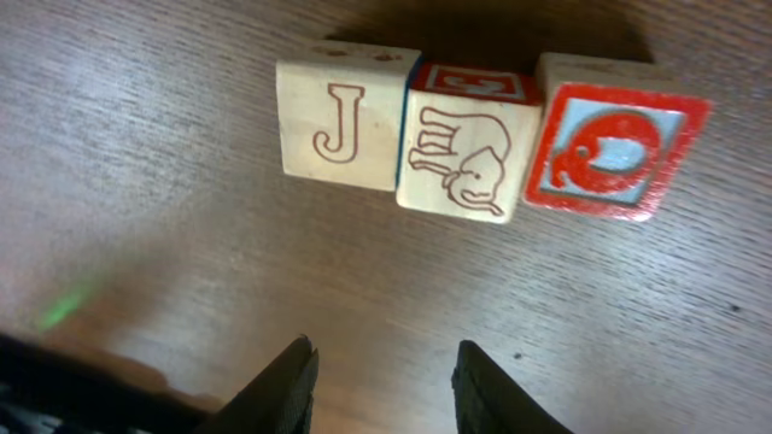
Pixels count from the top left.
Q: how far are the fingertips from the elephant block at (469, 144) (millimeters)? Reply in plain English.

The gap from the gripper tips to the elephant block at (469, 144) is around 55 millimeters.

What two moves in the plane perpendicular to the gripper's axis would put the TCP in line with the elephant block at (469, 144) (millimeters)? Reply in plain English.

The in-plane displacement from the gripper axis to the elephant block at (469, 144) amounts to 20 millimeters right and 49 millimeters up.

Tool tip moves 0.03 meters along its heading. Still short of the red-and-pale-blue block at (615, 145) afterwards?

no

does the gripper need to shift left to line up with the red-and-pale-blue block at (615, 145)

no

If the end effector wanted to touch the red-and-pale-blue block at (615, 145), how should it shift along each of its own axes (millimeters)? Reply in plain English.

The fingertips will meet the red-and-pale-blue block at (615, 145) after a gripper-frame move of 50 millimeters right, 50 millimeters up and 10 millimeters forward.

